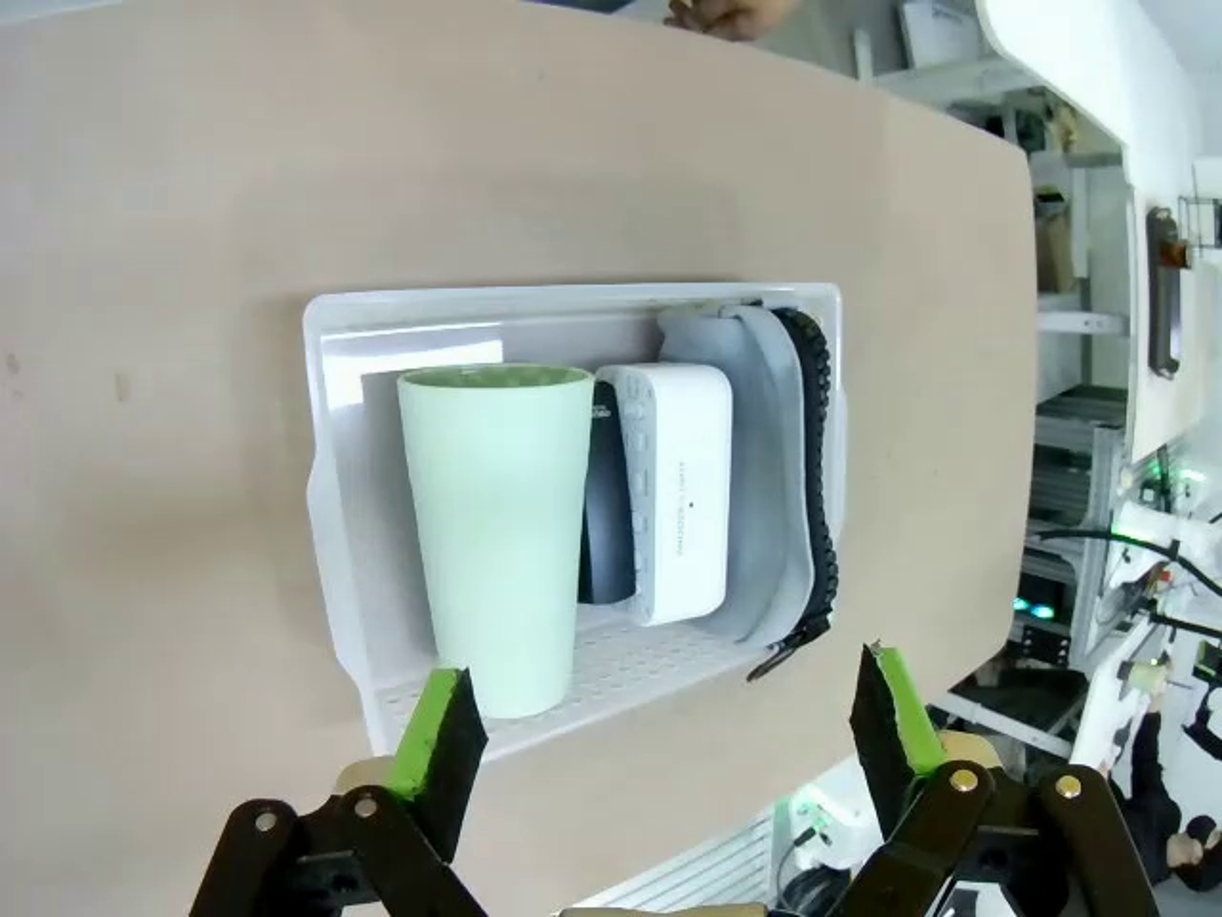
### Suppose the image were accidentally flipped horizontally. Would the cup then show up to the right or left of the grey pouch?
Right

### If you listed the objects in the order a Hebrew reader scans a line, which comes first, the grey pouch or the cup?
The grey pouch

